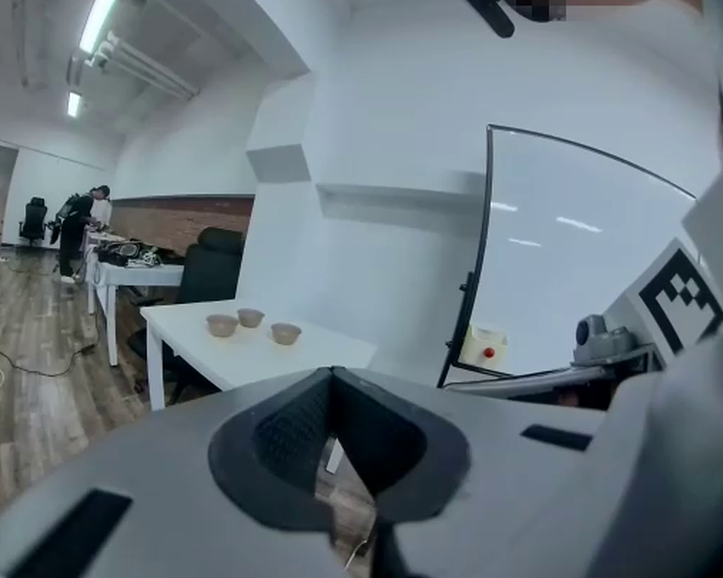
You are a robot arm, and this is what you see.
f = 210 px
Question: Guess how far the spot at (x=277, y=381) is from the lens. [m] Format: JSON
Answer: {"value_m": 0.092}

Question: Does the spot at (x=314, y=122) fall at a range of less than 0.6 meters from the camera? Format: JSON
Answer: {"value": false}

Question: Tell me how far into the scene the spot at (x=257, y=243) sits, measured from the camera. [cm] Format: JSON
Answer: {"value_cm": 112.8}

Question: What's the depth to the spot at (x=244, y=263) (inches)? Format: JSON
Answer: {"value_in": 45.9}

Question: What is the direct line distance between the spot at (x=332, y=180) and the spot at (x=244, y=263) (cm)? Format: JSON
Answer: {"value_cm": 71.6}

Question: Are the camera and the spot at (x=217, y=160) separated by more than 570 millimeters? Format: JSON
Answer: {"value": true}

